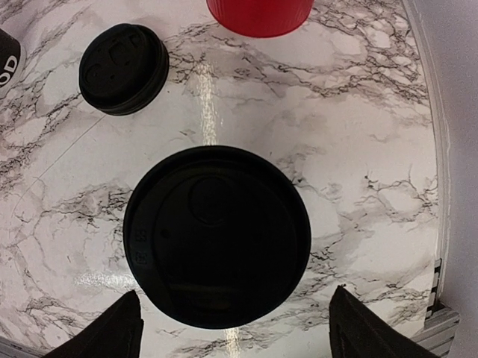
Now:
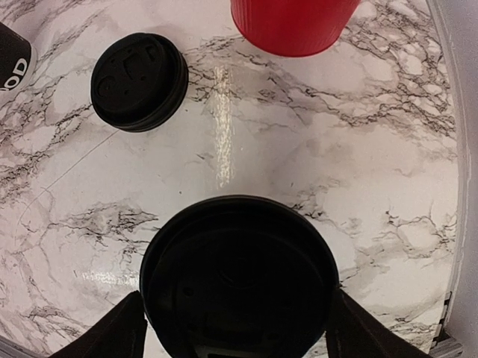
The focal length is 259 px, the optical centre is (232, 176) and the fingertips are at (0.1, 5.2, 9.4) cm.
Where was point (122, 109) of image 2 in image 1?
[109, 92]
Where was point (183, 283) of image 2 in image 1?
[160, 226]
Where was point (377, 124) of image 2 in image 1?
[349, 94]
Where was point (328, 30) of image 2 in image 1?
[297, 12]
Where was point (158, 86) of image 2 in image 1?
[141, 69]
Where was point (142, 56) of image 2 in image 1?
[125, 44]
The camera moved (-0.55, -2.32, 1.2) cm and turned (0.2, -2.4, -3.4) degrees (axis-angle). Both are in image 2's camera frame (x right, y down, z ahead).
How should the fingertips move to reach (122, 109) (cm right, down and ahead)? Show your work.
In image 1: (109, 92)
Lens distortion: too large to triangulate
Estimated depth ≈ 18.4 cm
Right of the camera ≈ -8.6 cm
Down from the camera ≈ -5.3 cm
From the fingertips = (right, down, depth) - fingertips = (-8.6, -5.3, 18.4) - (0.1, 5.2, 9.4) = (-8.7, -10.5, 9.0) cm
Between the fingers? no
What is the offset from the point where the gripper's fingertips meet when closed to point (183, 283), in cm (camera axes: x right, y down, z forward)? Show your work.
In image 1: (160, 226)
Lens distortion: too large to triangulate
Estimated depth ≈ 9.4 cm
Right of the camera ≈ -1.9 cm
Down from the camera ≈ 4.2 cm
From the fingertips = (right, down, depth) - fingertips = (-1.9, 4.2, 9.4) - (0.1, 5.2, 9.4) = (-2.0, -1.0, 0.0) cm
Between the fingers? maybe
